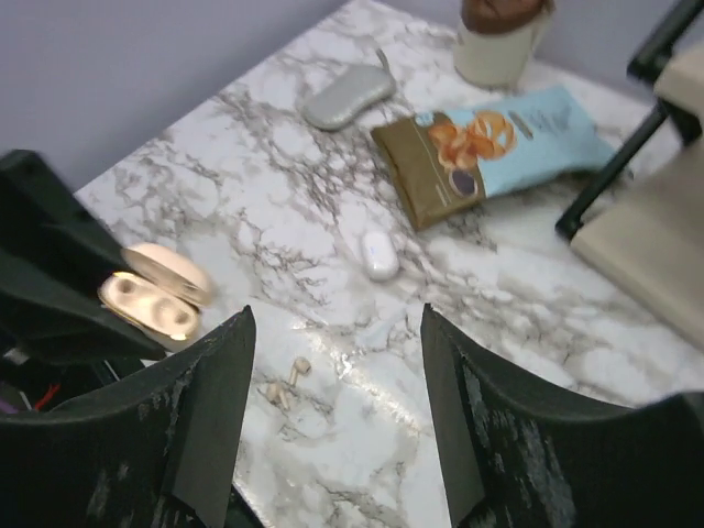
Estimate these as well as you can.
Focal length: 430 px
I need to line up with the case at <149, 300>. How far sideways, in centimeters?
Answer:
10.2 cm to the left
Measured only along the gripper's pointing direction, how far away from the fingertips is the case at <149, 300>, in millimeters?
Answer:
~52 mm
